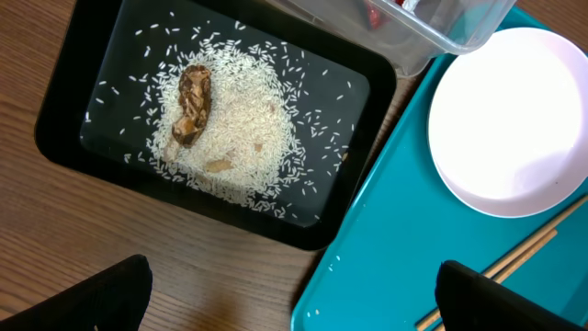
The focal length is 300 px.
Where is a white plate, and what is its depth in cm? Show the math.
Location: (509, 115)
Edges: (508, 29), (508, 217)
Apparent size = 217 - 29 = 188 px
Physical size: about 18.7 cm
Distance from the camera = focal length * physical size / apparent size = 300 * 18.7 / 188 = 29.8 cm
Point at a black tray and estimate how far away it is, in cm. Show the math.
Location: (101, 56)
Edges: (61, 49), (367, 155)
Apparent size = sqrt((367 - 61)^2 + (155 - 49)^2) = 324 px
Physical size: about 27.1 cm
Distance from the camera = focal length * physical size / apparent size = 300 * 27.1 / 324 = 25.1 cm
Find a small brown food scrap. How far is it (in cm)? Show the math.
Location: (195, 100)
Edges: (186, 147), (199, 65)
Apparent size = sqrt((199 - 186)^2 + (147 - 65)^2) = 83 px
Physical size: about 7.5 cm
Distance from the camera = focal length * physical size / apparent size = 300 * 7.5 / 83 = 27.1 cm
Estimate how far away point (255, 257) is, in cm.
31.1
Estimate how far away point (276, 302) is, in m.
0.32
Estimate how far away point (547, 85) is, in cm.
30.5
